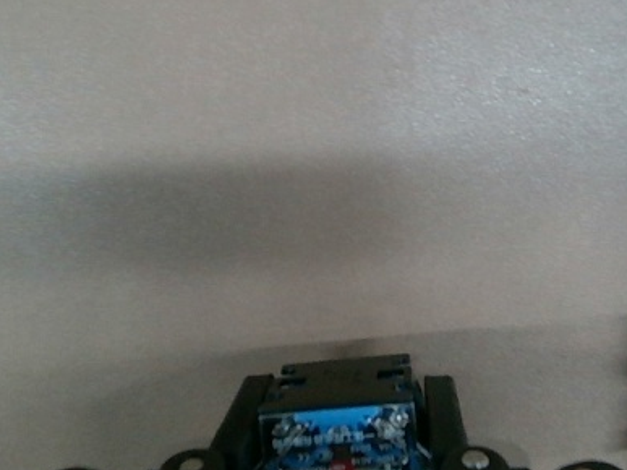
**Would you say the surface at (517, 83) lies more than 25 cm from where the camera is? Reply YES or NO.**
NO.

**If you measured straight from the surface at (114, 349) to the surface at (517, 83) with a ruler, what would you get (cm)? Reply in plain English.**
~13.6 cm

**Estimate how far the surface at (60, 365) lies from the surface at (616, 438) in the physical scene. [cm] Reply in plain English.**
Around 16.1 cm.

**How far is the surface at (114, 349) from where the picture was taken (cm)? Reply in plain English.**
It's 19.0 cm away.

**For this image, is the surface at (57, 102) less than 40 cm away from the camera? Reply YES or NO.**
YES.

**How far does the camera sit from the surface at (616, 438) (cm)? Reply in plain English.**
Estimated at 17.6 cm.

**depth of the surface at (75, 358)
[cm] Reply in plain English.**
That's 19.1 cm.

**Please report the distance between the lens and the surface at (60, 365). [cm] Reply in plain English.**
19.2 cm or so.

